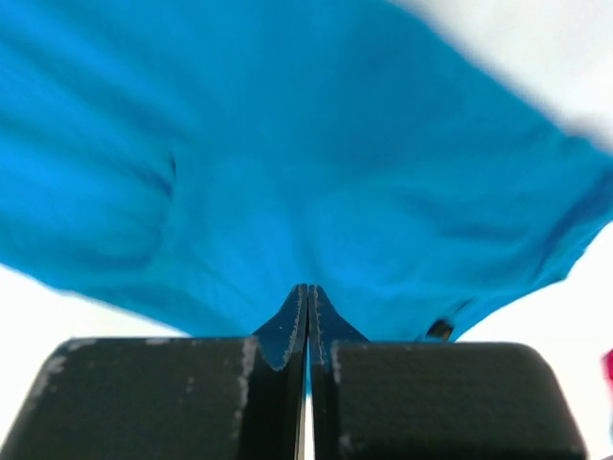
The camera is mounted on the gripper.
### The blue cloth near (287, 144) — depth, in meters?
~0.191 m

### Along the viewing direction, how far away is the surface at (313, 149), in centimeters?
~19.3 cm

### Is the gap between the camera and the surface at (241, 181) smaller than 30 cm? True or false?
true

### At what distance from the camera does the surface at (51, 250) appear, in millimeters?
~213 mm

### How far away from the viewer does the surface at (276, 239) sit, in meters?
~0.219 m

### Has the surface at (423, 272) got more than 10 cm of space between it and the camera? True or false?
true

